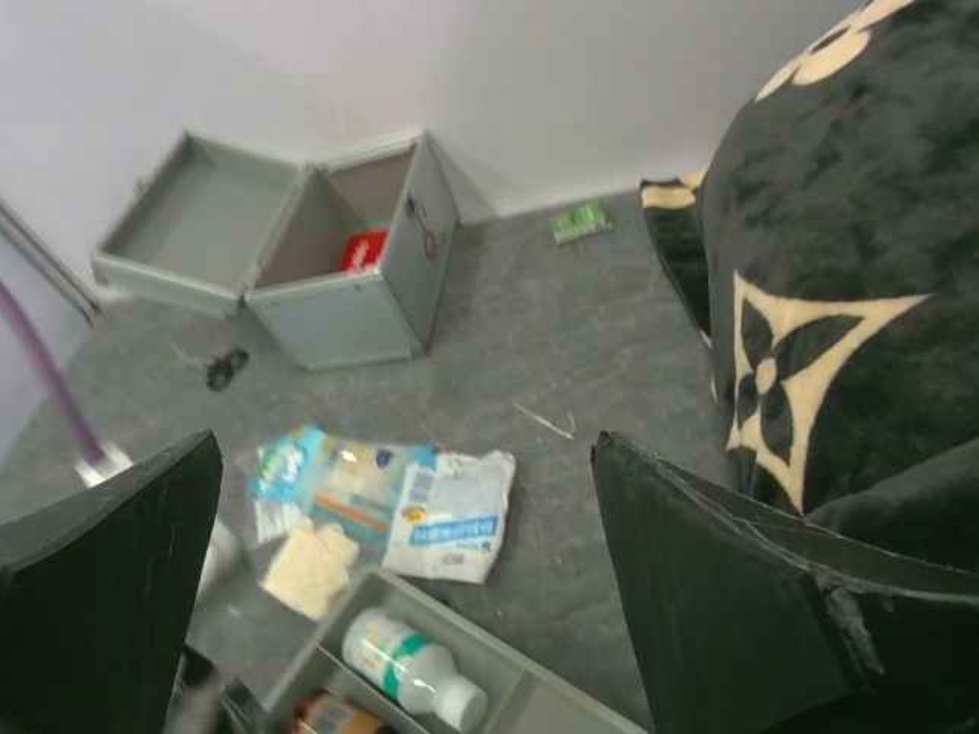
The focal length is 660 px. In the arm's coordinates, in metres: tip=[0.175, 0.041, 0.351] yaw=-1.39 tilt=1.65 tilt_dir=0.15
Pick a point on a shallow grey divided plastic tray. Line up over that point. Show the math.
Shallow grey divided plastic tray: pixel (537, 704)
Where the gripper would land: below the image
Offset right in the image: about -0.054 m
Offset up in the image: about 0.050 m
Image right, in the arm's axes = (cos(yaw), sin(yaw)) = (cos(-1.39), sin(-1.39)) = (0.180, -0.984)
Image up, in the arm's axes = (-sin(yaw), cos(yaw)) = (0.984, 0.180)
Move = offset right * image right + offset up * image up = -0.054 * (0.180, -0.984) + 0.050 * (0.984, 0.180) = (0.039, 0.062) m
Goal = tip + move = (0.175, 0.041) + (0.039, 0.062) = (0.214, 0.103) m
Length of the move = sqrt(0.039^2 + 0.062^2) = 0.073 m
Lined up to begin with (within 0.02 m)? 0.073 >= 0.02, so no
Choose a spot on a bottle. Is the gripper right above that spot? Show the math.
Bottle: pixel (398, 658)
Where the gripper would land: below the image
Offset right in the image: about -0.133 m
Offset up in the image: about 0.074 m
Image right, in the arm's axes = (cos(yaw), sin(yaw)) = (cos(-1.39), sin(-1.39)) = (0.180, -0.984)
Image up, in the arm's axes = (-sin(yaw), cos(yaw)) = (0.984, 0.180)
Move = offset right * image right + offset up * image up = -0.133 * (0.180, -0.984) + 0.074 * (0.984, 0.180) = (0.049, 0.144) m
Goal = tip + move = (0.175, 0.041) + (0.049, 0.144) = (0.224, 0.185) m
Length of the move = sqrt(0.049^2 + 0.144^2) = 0.152 m
Lined up (within 0.02 m)? 0.152 >= 0.02, so no
